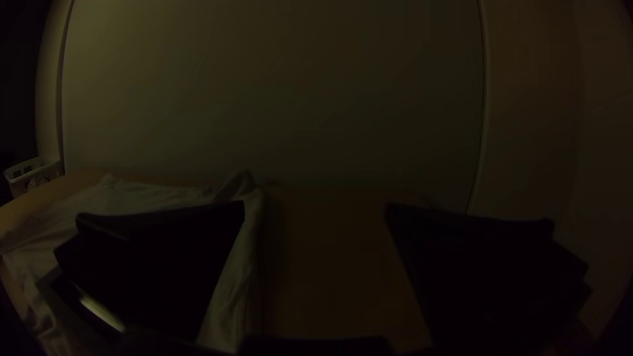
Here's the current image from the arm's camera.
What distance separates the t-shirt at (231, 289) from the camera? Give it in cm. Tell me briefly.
The depth of the t-shirt at (231, 289) is 21.2 cm.
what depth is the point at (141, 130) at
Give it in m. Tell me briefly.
Measured from the camera, the point at (141, 130) is 0.558 m away.
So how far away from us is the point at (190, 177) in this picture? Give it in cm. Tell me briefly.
The distance from the camera to the point at (190, 177) is 58.7 cm.
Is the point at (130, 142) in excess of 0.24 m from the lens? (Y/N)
Y
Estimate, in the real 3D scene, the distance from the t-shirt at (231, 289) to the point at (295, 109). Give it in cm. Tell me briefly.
The point at (295, 109) lies at a distance from the t-shirt at (231, 289) of about 42.9 cm.
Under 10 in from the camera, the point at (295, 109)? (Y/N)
N
